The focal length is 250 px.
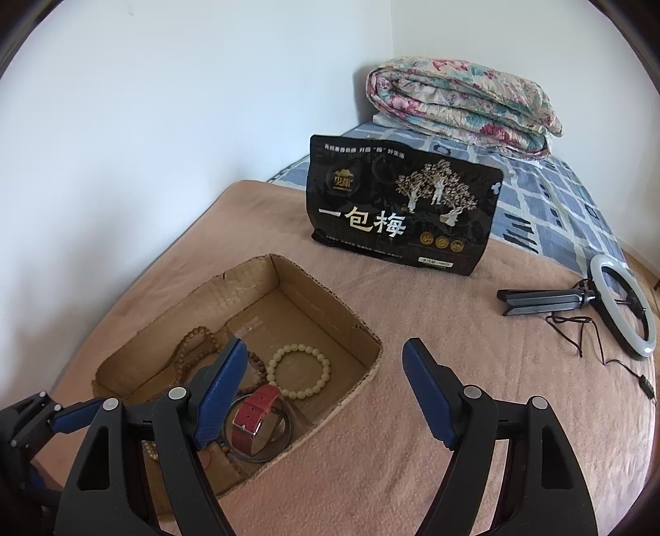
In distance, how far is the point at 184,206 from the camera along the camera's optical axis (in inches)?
16.05

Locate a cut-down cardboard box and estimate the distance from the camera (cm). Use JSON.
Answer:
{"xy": [330, 300], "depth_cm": 23.1}

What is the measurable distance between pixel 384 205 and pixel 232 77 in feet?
1.326

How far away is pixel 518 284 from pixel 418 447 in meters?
0.261

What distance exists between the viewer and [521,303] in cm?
25.3

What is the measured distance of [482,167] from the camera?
0.720 feet

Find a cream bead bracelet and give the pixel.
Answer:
[297,371]

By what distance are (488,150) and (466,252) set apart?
71.2 cm

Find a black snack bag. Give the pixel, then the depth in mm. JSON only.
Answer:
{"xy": [400, 210], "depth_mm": 291}

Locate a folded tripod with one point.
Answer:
(622, 305)

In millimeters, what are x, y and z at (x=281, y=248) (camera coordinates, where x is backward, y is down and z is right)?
(-367, -38, -63)

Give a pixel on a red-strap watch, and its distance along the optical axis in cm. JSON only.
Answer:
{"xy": [256, 417], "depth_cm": 15.8}

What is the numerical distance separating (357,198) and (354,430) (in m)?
0.256

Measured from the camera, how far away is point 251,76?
1.314 ft

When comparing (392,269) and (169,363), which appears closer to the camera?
(169,363)

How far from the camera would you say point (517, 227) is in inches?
15.59

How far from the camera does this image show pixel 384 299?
0.296 meters

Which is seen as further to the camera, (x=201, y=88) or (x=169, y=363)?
(x=201, y=88)

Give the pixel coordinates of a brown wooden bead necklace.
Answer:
(198, 336)

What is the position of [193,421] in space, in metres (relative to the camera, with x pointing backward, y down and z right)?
(-0.062, 0.046, -0.041)

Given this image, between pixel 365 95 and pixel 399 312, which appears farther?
pixel 365 95

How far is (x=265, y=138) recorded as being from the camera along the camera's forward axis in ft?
1.708

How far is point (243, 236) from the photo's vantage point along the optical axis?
1.292ft
